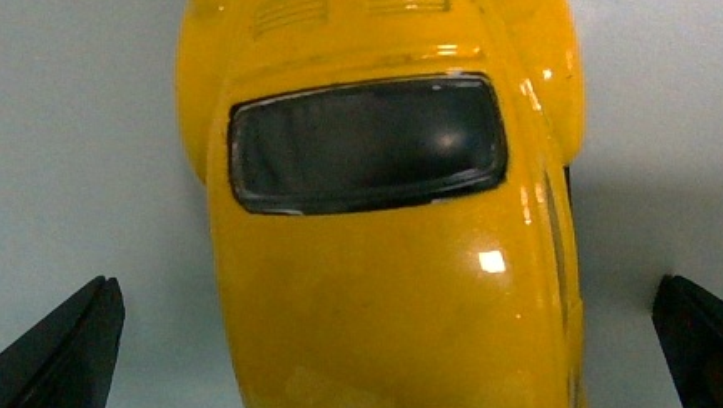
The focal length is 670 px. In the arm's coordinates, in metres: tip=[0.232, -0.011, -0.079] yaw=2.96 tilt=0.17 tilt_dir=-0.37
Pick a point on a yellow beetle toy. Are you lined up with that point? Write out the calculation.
Yellow beetle toy: pixel (393, 283)
Going straight down, the gripper lands at: (376, 282)
Error right in the image ≈ 0.003 m
Error up in the image ≈ 0.025 m
Image right, in the arm's axes = (cos(yaw), sin(yaw)) = (cos(2.96), sin(2.96)) = (-0.984, 0.181)
Image up, in the arm's axes = (-sin(yaw), cos(yaw)) = (-0.181, -0.984)
Move = error right × image right + error up × image up = 0.003 × (-0.984, 0.181) + 0.025 × (-0.181, -0.984) = (-0.007, -0.024) m
Target = tip + move = (0.232, -0.011) + (-0.007, -0.024) = (0.225, -0.035) m
Length of the move = √((-0.007)² + (-0.024)²) = 0.025 m
Lined up (within 0.02 m)? 0.025 ≥ 0.02, so no
